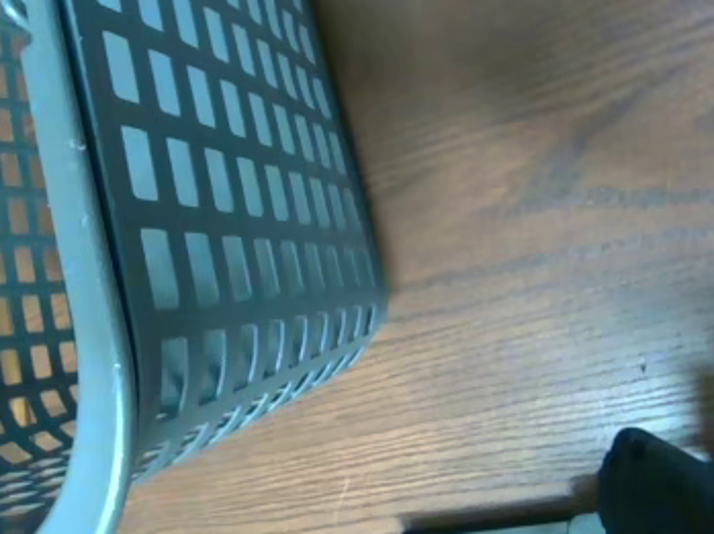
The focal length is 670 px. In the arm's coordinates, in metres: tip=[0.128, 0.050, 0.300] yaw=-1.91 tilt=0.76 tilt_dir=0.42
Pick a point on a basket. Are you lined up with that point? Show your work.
Basket: at (39, 252)
Where the gripper would land if it went straight down: (594, 330)
Error right in the image ≈ -0.313 m
Error up in the image ≈ 0.041 m
Image right, in the arm's axes = (cos(yaw), sin(yaw)) = (cos(-1.91), sin(-1.91)) = (-0.333, -0.943)
Image up, in the arm's axes = (-sin(yaw), cos(yaw)) = (0.943, -0.333)
Move = error right × image right + error up × image up = -0.313 × (-0.333, -0.943) + 0.041 × (0.943, -0.333) = (0.143, 0.282) m
Target = tip + move = (0.128, 0.050) + (0.143, 0.282) = (0.271, 0.332) m
Distance to move = √(0.143² + 0.282²) = 0.316 m
Lined up (within 0.02 m)? 0.316 ≥ 0.02, so no
